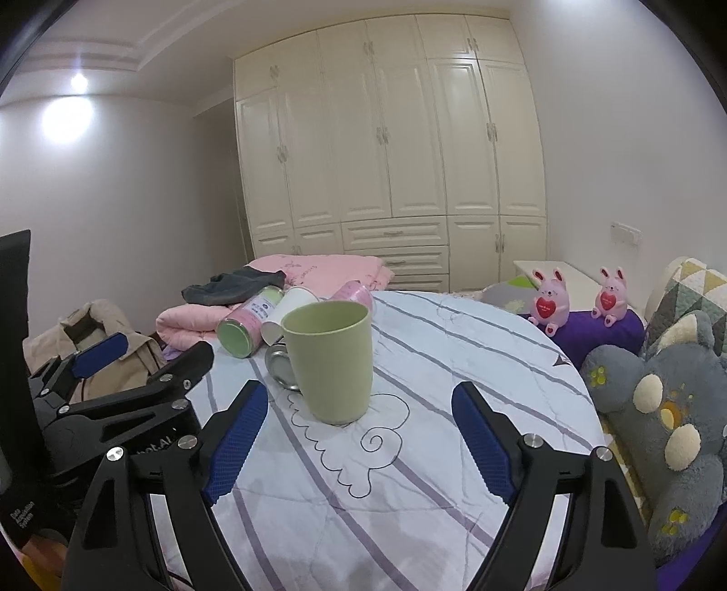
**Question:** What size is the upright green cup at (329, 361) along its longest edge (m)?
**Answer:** I'd guess 0.119 m.

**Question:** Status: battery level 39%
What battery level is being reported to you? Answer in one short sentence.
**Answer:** The battery level is 39%.

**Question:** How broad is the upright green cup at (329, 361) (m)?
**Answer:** Approximately 0.071 m.

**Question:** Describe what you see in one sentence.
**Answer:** Black gripper parts with blue pads reach over a white surface with grey stripes where several cups sit, in a bedroom-like room with tall cream cabinets, folded pink bedding and plush toys.

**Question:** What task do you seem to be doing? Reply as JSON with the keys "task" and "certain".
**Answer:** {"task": "handling or arranging cups", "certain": false}

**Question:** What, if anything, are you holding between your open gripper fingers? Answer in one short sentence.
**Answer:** I am not holding anything.

